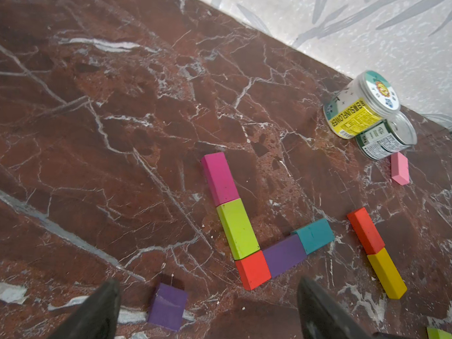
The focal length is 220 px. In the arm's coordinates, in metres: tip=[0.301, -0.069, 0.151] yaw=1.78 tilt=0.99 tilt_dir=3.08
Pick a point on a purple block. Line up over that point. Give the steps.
Purple block: pixel (169, 299)
Spot straight below the gripper: (152, 285)
Error right in the image: about 0.014 m
Error up in the image: about -0.011 m
Image right, in the arm's axes = (cos(yaw), sin(yaw)) = (cos(1.78), sin(1.78)) = (-0.208, 0.978)
Image up, in the arm's axes = (-sin(yaw), cos(yaw)) = (-0.978, -0.208)
Move = error right * image right + error up * image up = 0.014 * (-0.208, 0.978) + (-0.011) * (-0.978, -0.208) = (0.008, 0.016) m
Goal = tip + move = (0.301, -0.069) + (0.008, 0.016) = (0.309, -0.053) m
Distance to move = sqrt(0.008^2 + 0.016^2) = 0.018 m
Lined up before moving (within 0.02 m)? 0.018 < 0.02, so yes
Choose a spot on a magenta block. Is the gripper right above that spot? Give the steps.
Magenta block: pixel (217, 172)
Spot straight below the gripper: (152, 285)
Error right in the image: about 0.063 m
Error up in the image: about 0.117 m
Image right, in the arm's axes = (cos(yaw), sin(yaw)) = (cos(1.78), sin(1.78)) = (-0.208, 0.978)
Image up, in the arm's axes = (-sin(yaw), cos(yaw)) = (-0.978, -0.208)
Move = error right * image right + error up * image up = 0.063 * (-0.208, 0.978) + 0.117 * (-0.978, -0.208) = (-0.128, 0.037) m
Goal = tip + move = (0.301, -0.069) + (-0.128, 0.037) = (0.173, -0.032) m
Distance to move = sqrt((-0.128)^2 + 0.037^2) = 0.133 m
Lined up (within 0.02 m)? 0.133 >= 0.02, so no
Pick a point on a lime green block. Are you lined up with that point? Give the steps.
Lime green block: pixel (232, 214)
Spot straight below the gripper: (152, 285)
Error right in the image: about 0.082 m
Error up in the image: about 0.069 m
Image right, in the arm's axes = (cos(yaw), sin(yaw)) = (cos(1.78), sin(1.78)) = (-0.208, 0.978)
Image up, in the arm's axes = (-sin(yaw), cos(yaw)) = (-0.978, -0.208)
Move = error right * image right + error up * image up = 0.082 * (-0.208, 0.978) + 0.069 * (-0.978, -0.208) = (-0.085, 0.066) m
Goal = tip + move = (0.301, -0.069) + (-0.085, 0.066) = (0.216, -0.003) m
Distance to move = sqrt((-0.085)^2 + 0.066^2) = 0.108 m
Lined up (within 0.02 m)? 0.108 >= 0.02, so no
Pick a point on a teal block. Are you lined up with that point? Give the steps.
Teal block: pixel (315, 234)
Spot straight below the gripper: (152, 285)
Error right in the image: about 0.204 m
Error up in the image: about 0.056 m
Image right, in the arm's axes = (cos(yaw), sin(yaw)) = (cos(1.78), sin(1.78)) = (-0.208, 0.978)
Image up, in the arm's axes = (-sin(yaw), cos(yaw)) = (-0.978, -0.208)
Move = error right * image right + error up * image up = 0.204 * (-0.208, 0.978) + 0.056 * (-0.978, -0.208) = (-0.097, 0.188) m
Goal = tip + move = (0.301, -0.069) + (-0.097, 0.188) = (0.204, 0.119) m
Distance to move = sqrt((-0.097)^2 + 0.188^2) = 0.212 m
Lined up (within 0.02 m)? 0.212 >= 0.02, so no
